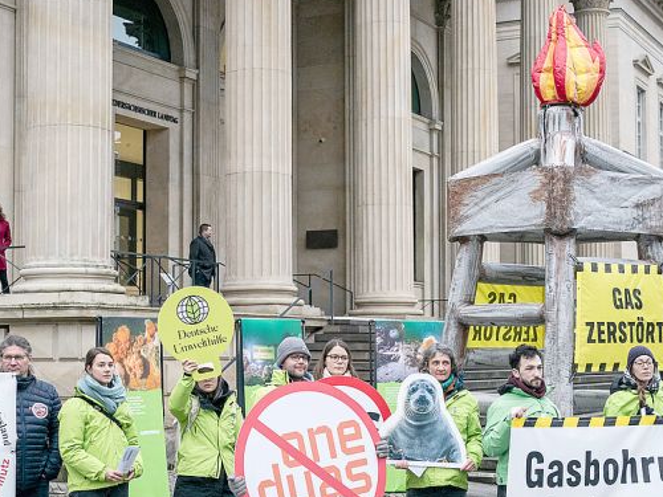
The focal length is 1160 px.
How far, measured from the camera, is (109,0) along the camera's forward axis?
17.4 m

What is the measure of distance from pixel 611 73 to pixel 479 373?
18.5m

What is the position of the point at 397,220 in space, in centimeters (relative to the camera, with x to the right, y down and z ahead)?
(130, -55, 2306)

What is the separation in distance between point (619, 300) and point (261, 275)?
10316 millimetres

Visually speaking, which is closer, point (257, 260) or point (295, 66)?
point (257, 260)

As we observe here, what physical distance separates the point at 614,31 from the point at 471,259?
31849 millimetres

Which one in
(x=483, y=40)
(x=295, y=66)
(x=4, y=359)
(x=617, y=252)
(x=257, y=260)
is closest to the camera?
(x=4, y=359)

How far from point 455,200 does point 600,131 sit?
24.0 metres

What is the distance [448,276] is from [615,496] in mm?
26743

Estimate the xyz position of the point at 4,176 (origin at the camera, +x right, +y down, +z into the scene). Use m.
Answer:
(-6.18, -1.35, 21.86)

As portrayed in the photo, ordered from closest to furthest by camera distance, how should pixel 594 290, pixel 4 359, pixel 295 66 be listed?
pixel 4 359 → pixel 594 290 → pixel 295 66

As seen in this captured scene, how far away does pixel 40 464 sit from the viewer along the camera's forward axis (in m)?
8.05

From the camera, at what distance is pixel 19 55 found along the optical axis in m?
22.2

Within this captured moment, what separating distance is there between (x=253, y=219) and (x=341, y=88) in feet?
39.9

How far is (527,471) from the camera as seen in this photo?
7.68 metres

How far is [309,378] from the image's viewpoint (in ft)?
27.2

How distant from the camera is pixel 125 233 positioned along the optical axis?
26.3 meters

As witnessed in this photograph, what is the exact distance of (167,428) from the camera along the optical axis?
17511 mm

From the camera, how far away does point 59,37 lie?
1657 centimetres

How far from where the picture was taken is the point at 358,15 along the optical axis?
76.8 feet

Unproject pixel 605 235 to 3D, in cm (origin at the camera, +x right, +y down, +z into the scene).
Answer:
(253, -12, 1080)

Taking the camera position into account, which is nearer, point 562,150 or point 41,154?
point 562,150

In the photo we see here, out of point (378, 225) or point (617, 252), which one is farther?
point (617, 252)
